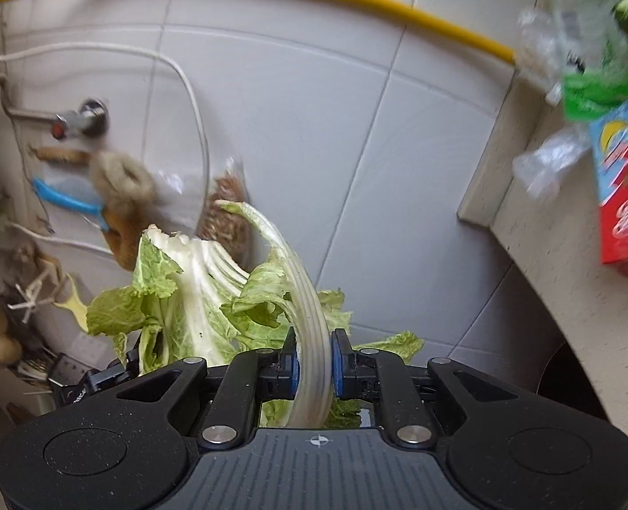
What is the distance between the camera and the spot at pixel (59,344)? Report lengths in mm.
Approx. 531 millimetres

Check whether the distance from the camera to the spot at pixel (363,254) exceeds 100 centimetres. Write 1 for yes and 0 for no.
0

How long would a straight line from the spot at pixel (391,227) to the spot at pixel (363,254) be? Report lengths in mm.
Approx. 48 millimetres

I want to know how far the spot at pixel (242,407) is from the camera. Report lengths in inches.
Approx. 2.5 inches

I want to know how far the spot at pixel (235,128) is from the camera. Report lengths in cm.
Approx. 33.0 centimetres

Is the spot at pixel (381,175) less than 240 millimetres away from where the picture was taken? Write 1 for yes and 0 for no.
0

